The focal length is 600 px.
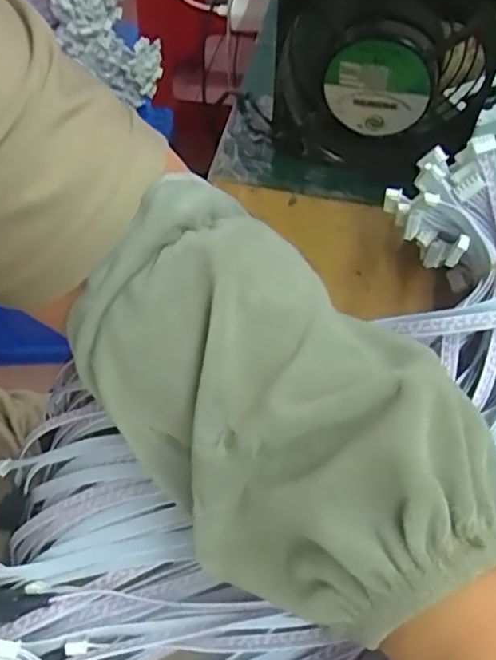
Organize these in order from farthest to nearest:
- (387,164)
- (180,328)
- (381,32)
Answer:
(387,164), (381,32), (180,328)

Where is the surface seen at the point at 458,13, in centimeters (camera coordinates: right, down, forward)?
(10.8, -16.2, 32.3)

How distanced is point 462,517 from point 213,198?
15.8cm

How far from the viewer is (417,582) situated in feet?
0.58

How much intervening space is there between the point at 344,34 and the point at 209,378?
23.1 cm

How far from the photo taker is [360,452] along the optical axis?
0.19 metres

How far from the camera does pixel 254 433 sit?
203 mm

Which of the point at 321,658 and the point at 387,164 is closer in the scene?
the point at 321,658

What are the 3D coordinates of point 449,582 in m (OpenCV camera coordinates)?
(0.059, 0.075, 0.175)

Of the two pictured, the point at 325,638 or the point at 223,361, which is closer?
the point at 223,361

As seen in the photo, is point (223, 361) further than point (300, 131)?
No

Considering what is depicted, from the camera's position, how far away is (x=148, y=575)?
0.838 ft

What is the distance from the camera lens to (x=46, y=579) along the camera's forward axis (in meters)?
0.26

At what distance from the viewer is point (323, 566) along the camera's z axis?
191 mm

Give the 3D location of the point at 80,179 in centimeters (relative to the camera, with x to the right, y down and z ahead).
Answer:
(-6.5, -5.8, 23.8)

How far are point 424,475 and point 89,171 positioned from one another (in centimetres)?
16.7

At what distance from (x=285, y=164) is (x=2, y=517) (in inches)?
10.96

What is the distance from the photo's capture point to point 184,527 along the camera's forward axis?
0.868ft

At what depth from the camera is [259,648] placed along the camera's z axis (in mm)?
238

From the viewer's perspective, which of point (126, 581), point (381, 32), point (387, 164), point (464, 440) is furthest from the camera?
point (387, 164)

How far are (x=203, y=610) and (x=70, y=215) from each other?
169mm

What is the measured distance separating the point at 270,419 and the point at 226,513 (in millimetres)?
40

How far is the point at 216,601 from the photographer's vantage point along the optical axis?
0.25 meters
